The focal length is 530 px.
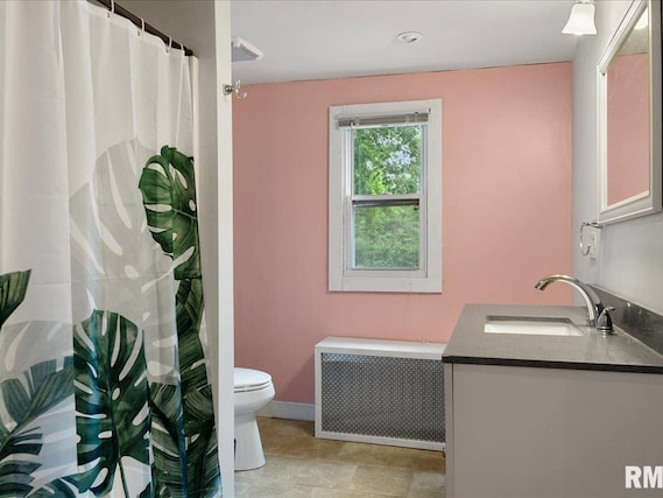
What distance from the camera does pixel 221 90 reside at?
1.84 metres

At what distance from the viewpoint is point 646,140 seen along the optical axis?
1485 mm

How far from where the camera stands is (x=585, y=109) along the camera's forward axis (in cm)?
258

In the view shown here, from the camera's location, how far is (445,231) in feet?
10.6

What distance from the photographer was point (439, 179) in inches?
127

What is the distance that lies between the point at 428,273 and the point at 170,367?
2014 mm

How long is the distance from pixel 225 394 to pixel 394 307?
1.63 meters

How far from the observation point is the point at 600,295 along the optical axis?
1999 millimetres

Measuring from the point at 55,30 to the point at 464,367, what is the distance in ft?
3.94

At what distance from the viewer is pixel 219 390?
6.03 ft

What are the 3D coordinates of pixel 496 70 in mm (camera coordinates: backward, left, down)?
(-3136, -993, -1069)

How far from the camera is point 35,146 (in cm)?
110

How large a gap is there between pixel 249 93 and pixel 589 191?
2.23 meters

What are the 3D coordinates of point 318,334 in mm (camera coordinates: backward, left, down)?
(-3442, 82, 554)

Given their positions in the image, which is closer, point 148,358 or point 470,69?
point 148,358

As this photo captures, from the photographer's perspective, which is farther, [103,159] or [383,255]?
[383,255]

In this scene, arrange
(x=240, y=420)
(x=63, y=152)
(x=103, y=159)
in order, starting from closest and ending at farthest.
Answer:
(x=63, y=152), (x=103, y=159), (x=240, y=420)

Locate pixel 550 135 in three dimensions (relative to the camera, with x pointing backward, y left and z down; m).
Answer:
(-3.05, -1.28, -0.66)

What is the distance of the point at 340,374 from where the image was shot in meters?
3.12

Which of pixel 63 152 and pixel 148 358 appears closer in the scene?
pixel 63 152

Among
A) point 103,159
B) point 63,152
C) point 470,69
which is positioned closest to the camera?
point 63,152

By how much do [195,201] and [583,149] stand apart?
199cm

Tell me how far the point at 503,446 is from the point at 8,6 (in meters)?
1.44
